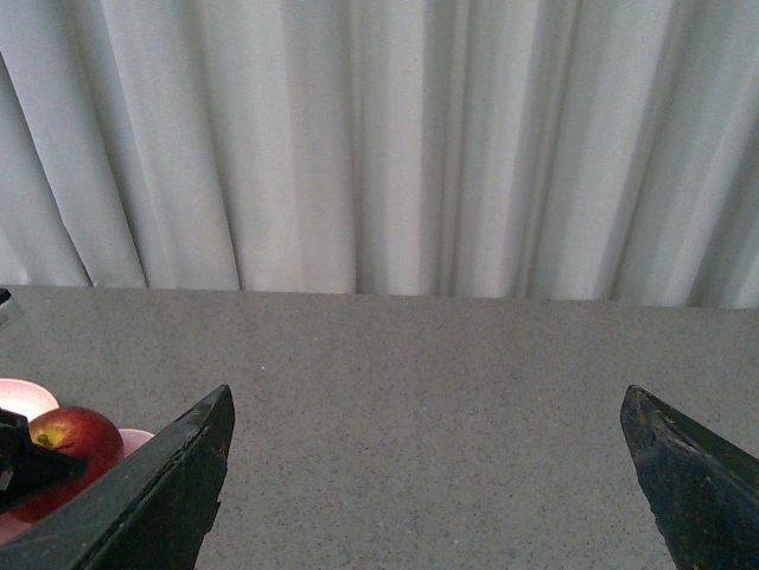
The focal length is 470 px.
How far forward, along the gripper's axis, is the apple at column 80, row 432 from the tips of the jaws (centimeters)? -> roughly 16.1 centimeters
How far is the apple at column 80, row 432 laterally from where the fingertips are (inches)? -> 8.7 inches left
